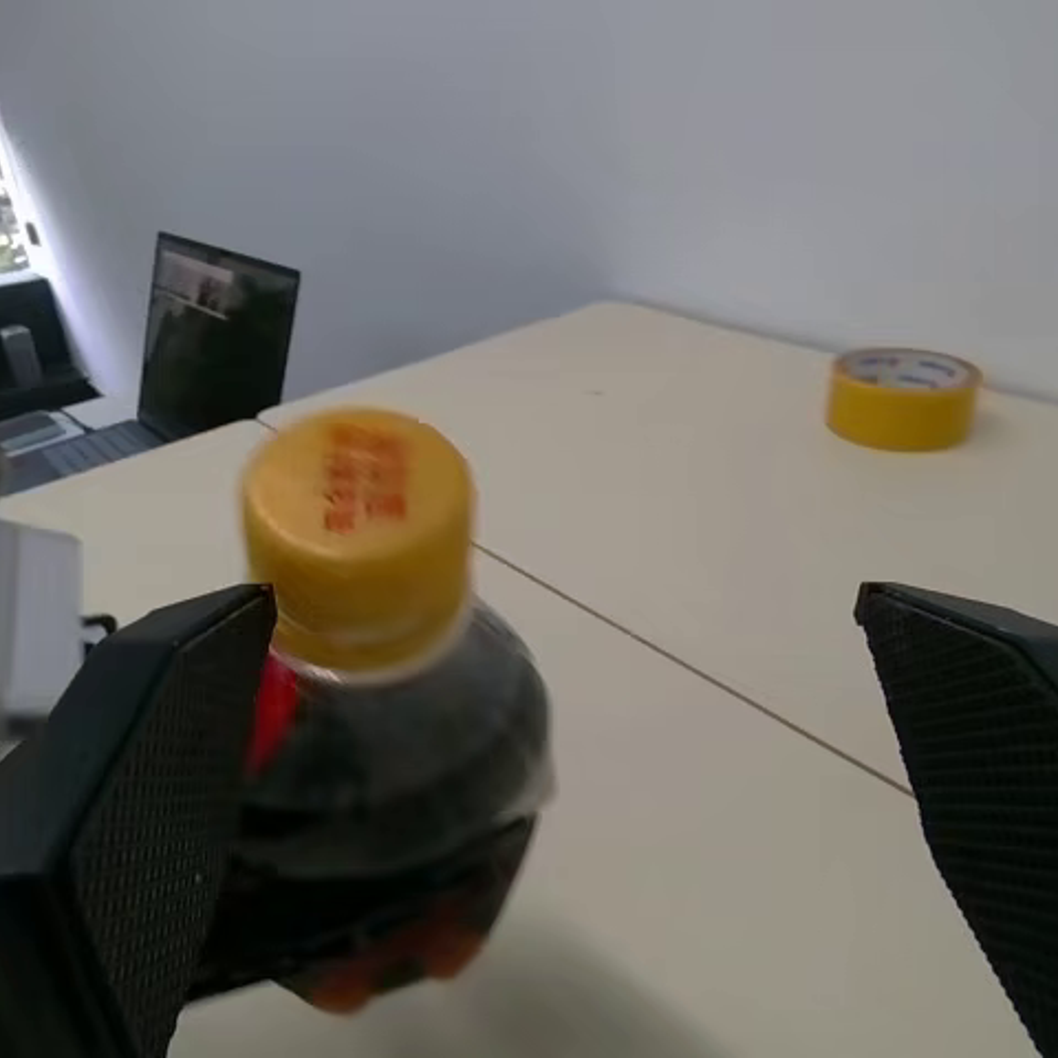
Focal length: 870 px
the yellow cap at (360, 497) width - 2.7 cm
